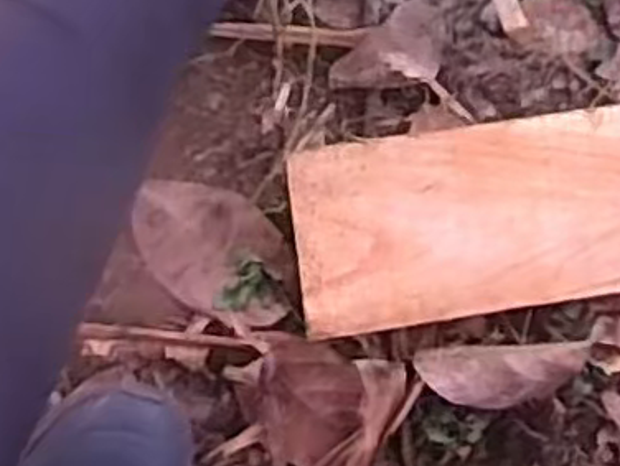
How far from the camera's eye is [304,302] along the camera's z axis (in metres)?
0.652

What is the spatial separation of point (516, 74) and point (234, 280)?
22.6 cm

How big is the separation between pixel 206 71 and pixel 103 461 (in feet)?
0.839

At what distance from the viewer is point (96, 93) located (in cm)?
41.5

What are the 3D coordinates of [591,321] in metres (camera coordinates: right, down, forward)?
(0.184, 0.058, 0.658)

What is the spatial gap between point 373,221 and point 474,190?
0.068 meters

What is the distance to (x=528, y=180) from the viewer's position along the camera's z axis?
657mm

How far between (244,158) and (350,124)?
0.234 ft

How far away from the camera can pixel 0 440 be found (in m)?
0.290

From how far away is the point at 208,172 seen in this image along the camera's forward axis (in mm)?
682

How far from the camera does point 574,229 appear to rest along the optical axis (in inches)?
25.76

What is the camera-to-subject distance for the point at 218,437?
2.182 ft

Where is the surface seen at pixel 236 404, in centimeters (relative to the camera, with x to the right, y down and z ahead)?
(-4.6, 11.0, 66.2)

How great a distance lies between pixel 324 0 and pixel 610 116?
0.198 m

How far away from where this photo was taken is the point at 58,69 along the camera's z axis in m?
0.402

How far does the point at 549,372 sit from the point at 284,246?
18.7 cm

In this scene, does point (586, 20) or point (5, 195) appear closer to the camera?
point (5, 195)

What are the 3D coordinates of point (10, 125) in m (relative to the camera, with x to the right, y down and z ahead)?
(-0.100, -0.036, 0.367)

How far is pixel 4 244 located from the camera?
33.2cm

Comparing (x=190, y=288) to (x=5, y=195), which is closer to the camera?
(x=5, y=195)
